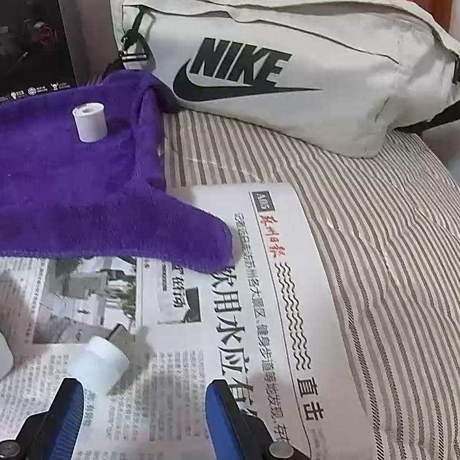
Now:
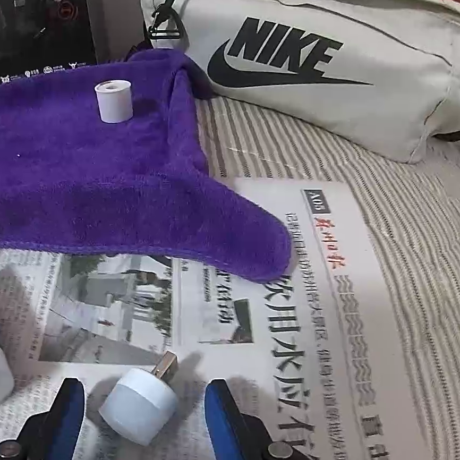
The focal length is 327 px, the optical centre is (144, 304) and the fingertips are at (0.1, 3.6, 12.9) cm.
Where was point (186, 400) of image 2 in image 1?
[144, 367]
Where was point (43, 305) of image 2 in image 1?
[35, 300]
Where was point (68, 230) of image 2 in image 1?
[53, 239]
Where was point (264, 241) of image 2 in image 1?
[208, 241]
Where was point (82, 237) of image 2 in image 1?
[64, 244]
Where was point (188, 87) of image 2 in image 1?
[155, 107]
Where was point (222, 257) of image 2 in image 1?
[176, 255]
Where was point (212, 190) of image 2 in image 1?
[165, 203]
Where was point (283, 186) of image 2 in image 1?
[233, 190]
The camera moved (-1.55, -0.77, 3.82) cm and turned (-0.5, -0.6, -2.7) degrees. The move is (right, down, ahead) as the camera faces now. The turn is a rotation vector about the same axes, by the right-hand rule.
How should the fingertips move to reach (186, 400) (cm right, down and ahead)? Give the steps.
In image 1: (144, 367)
Lens distortion: small
With the camera's turn undone = (144, 367) rotated by (0.5, 0.6, 2.7) degrees = (145, 364)
Shift in x = 145 - 186 = -41 px
Pixels from centre = 145 - 144 = 1 px
Depth = (focal length * move right - pixels from centre * move ahead) / shift = (327 * (-1.55) - 1 * 3.82) / (-41) = (-506.85 - 3.82) / (-41) = -510.67 / (-41) = 12.5 cm
Right of the camera ~ 1.7 cm
Down from the camera ~ 3.8 cm
From the fingertips = (right, down, depth) - fingertips = (1.7, 3.8, 12.5) - (0.1, 3.6, 12.9) = (1.6, 0.2, -0.4) cm
Is that point where the fingertips would close? yes
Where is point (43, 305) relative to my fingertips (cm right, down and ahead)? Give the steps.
In image 1: (35, 300)
Lens distortion: small
With the camera's turn undone = (35, 300) rotated by (0.5, 0.6, 2.7) degrees = (39, 292)
Shift in y = 292 - 305 = -13 px
Pixels from centre = 292 - 304 = -12 px
Depth = (focal length * move down - pixels from centre * move ahead) / shift = (327 * (-0.77) - (-12) * 3.82) / (-13) = (-251.79 - (-45.84)) / (-13) = -205.95 / (-13) = 15.8 cm
Right of the camera ~ -5.1 cm
Down from the camera ~ 0.0 cm
From the fingertips = (right, down, depth) - fingertips = (-5.1, 0.0, 15.8) - (0.1, 3.6, 12.9) = (-5.2, -3.6, 2.9) cm
Is that point where the fingertips would close? no
